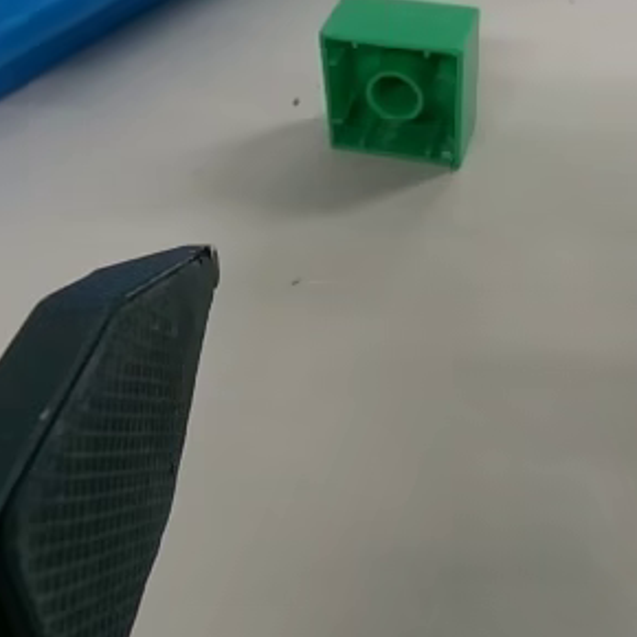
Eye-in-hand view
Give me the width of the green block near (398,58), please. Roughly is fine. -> 3 cm
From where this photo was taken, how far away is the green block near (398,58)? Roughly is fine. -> 19 cm
